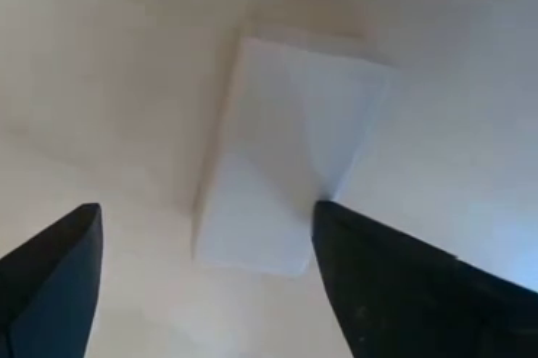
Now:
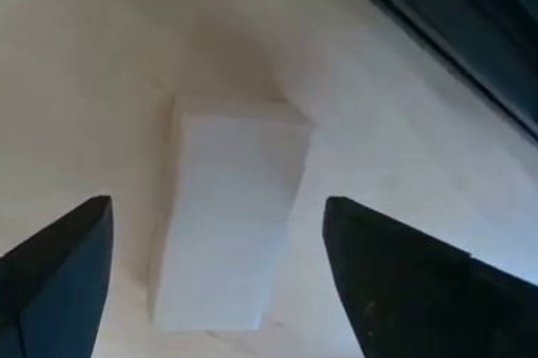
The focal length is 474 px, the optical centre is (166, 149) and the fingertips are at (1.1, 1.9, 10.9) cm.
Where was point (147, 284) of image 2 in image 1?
[193, 214]
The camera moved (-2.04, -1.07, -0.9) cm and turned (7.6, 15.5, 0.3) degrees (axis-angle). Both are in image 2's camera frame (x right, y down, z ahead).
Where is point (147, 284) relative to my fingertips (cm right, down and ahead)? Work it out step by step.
Match in image 1: (193, 214)
Lens distortion: small
Without the rotation = (193, 214) rotated by (-7.6, -15.5, -0.3) degrees = (62, 282)
Shift in x = 62 - 147 = -85 px
Pixels from centre = 62 - 166 = -104 px
Depth = (focal length * move right - pixels from centre * move ahead) / shift = (474 * (-2.04) - (-104) * (-0.9)) / (-85) = (-966.96 - 93.6) / (-85) = -1060.56 / (-85) = 12.5 cm
Right of the camera = (x - centre x) * depth / focal length = (147 - 166) * 12.5 / 474 = -0.5 cm
Down from the camera = (y - centre y) * depth / focal length = (284 - 149) * 12.5 / 474 = 3.6 cm
From the fingertips = (right, down, depth) - fingertips = (-0.5, 3.6, 12.5) - (1.1, 1.9, 10.9) = (-1.6, 1.7, 1.6) cm
Between the fingers? no
